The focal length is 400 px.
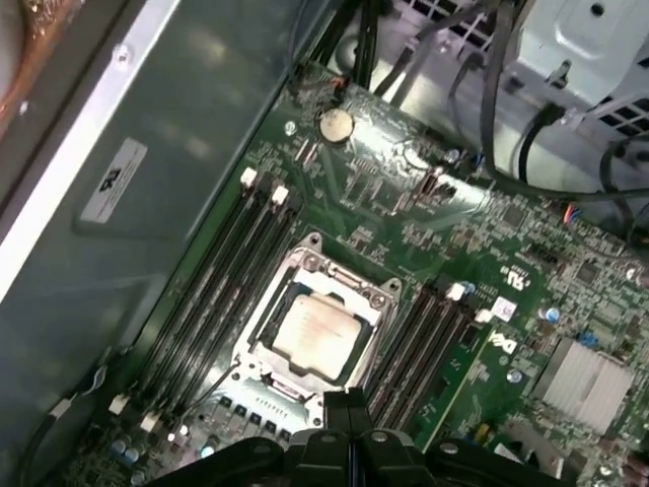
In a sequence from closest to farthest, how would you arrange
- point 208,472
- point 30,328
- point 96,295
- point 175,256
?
1. point 208,472
2. point 30,328
3. point 96,295
4. point 175,256

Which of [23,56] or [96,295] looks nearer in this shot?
[96,295]

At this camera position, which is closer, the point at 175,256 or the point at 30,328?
the point at 30,328

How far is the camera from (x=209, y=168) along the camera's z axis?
21.1 cm

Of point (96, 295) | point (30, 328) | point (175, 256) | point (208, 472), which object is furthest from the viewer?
point (175, 256)

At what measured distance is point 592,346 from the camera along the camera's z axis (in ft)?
0.81

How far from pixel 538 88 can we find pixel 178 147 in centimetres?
15.7

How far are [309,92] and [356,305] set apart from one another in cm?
13.2

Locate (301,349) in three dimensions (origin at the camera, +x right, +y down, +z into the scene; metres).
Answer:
(-0.012, 0.059, 0.234)

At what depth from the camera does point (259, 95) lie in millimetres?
221

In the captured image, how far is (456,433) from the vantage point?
245 mm

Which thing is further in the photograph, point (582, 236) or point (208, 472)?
point (582, 236)

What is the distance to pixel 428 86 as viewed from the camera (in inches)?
10.36

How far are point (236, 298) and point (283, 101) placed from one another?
0.12 m

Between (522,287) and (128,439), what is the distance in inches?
10.05

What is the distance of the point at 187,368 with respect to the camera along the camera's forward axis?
0.24m

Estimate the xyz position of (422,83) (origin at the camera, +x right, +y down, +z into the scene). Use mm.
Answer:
(66, -108, 263)

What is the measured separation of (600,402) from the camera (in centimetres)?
23.9

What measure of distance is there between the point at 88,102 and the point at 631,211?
11.45 inches

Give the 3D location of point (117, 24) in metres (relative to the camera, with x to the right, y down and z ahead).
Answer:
(-0.048, -0.052, 0.093)

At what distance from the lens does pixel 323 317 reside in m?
0.23

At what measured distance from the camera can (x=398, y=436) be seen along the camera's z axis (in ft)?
0.36

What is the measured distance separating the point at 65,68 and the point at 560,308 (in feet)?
0.89
